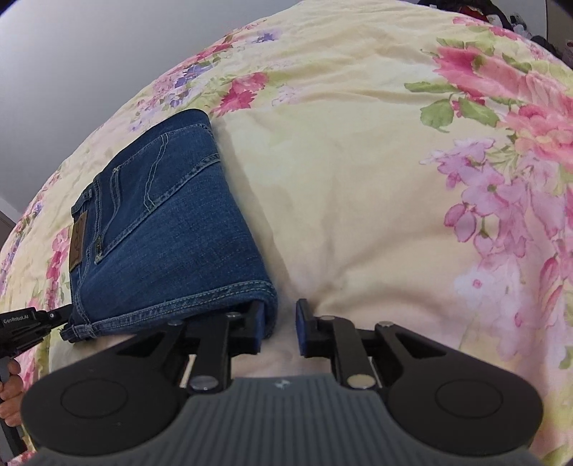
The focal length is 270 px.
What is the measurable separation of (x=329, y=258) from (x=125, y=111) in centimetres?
75.9

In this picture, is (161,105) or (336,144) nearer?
(336,144)

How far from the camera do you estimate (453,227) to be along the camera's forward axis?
14.3cm

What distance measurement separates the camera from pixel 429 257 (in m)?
0.143

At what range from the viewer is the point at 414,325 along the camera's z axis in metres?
0.132

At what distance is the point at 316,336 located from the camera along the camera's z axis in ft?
0.302

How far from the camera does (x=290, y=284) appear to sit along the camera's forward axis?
171 mm

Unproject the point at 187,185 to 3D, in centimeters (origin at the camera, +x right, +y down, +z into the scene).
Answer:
(-8.0, -4.7, 21.1)

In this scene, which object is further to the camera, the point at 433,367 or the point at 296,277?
the point at 296,277

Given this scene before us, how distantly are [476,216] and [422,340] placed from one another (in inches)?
4.34

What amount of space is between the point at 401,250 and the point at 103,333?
249mm

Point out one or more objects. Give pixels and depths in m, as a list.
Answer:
- jeans (168,229): 0.190 m
- bed (357,179): 0.190 m

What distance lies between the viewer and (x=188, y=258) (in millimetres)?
171

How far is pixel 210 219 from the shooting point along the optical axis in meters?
0.182

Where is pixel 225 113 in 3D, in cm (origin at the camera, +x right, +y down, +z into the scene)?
(-7.8, -17.1, 32.3)

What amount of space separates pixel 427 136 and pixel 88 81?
1832 mm

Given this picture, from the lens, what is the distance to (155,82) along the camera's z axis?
638 millimetres

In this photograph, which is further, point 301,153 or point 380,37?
point 380,37
